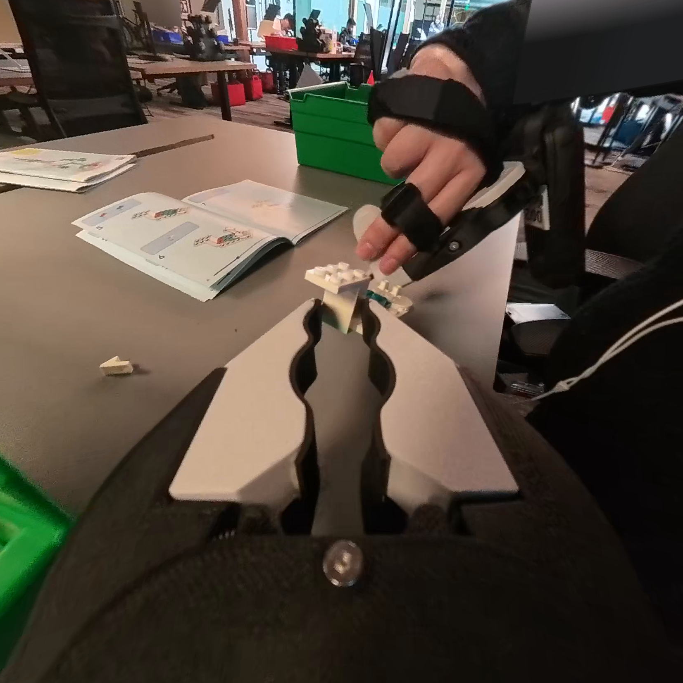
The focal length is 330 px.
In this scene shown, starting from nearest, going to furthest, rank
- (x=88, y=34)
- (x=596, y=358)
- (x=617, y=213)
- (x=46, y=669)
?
(x=46, y=669) → (x=596, y=358) → (x=617, y=213) → (x=88, y=34)

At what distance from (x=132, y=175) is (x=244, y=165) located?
0.536 ft

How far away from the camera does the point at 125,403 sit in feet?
0.660

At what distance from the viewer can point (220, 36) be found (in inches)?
186.41

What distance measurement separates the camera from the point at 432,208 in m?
0.212

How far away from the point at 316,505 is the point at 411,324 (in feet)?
0.524

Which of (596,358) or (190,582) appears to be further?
(596,358)

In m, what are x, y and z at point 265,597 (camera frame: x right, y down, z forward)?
(-0.011, 0.036, 0.047)

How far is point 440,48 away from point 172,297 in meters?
0.258

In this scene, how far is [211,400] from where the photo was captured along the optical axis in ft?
0.277

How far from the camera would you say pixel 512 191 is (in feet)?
0.666

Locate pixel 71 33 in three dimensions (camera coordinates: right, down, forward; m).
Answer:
(-1.218, -1.393, 1.503)

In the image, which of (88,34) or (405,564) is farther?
(88,34)

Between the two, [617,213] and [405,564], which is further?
[617,213]

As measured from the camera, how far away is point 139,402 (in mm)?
203

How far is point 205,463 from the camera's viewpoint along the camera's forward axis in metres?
0.070

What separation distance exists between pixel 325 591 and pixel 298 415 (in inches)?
1.49

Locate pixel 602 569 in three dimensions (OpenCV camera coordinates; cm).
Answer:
(4.2, 3.6, 5.3)

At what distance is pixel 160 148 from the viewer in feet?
1.908

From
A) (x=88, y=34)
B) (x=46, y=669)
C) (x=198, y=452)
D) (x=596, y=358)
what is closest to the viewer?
(x=46, y=669)

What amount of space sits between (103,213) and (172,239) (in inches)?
3.43

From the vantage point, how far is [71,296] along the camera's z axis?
0.271 m

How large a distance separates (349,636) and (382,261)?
0.707 ft
